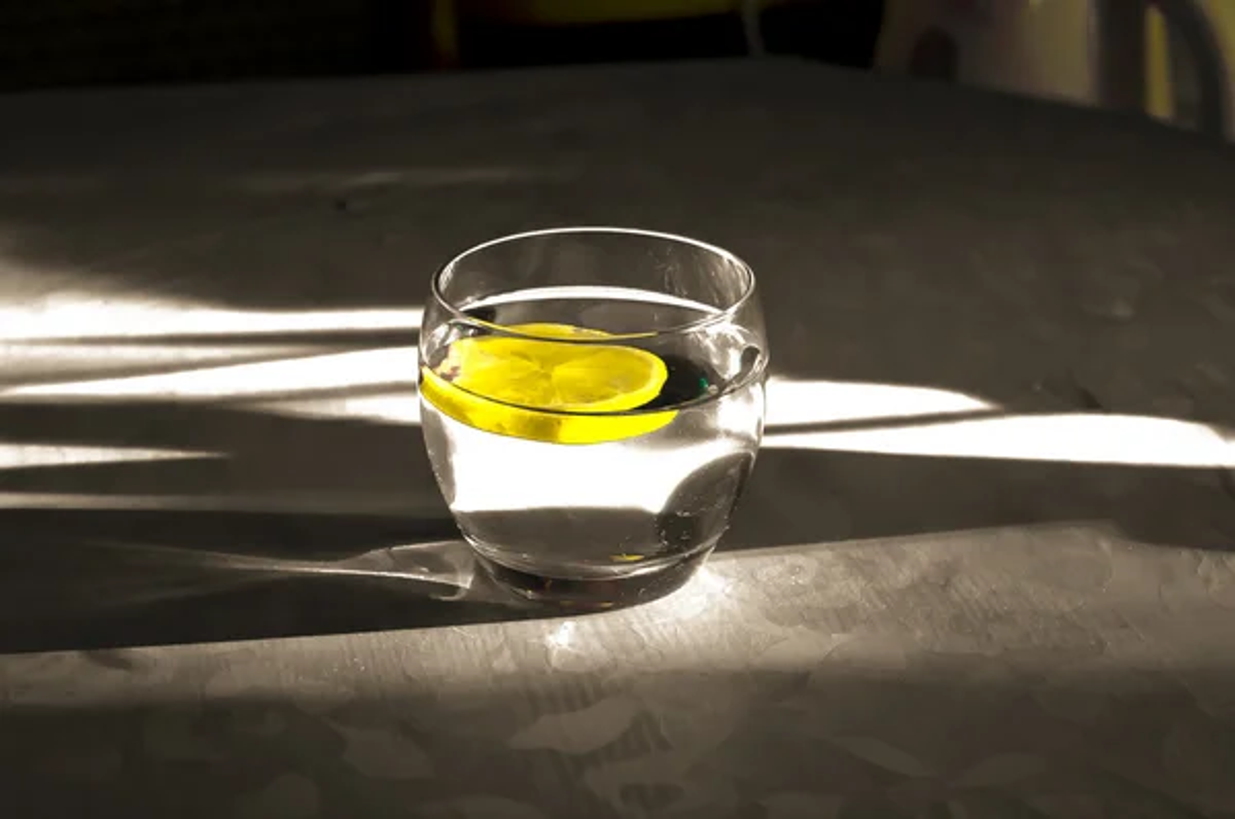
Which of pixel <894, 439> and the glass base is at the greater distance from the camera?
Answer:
pixel <894, 439>
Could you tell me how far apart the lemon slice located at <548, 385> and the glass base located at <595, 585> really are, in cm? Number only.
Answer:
5.9
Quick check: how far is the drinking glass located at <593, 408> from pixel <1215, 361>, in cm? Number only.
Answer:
25.9
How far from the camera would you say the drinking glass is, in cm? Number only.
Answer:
52.5
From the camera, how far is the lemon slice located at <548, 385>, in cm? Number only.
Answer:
52.6
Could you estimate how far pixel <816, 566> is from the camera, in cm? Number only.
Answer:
57.9
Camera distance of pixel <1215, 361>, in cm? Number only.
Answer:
69.7
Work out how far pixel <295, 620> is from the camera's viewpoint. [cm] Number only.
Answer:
55.1
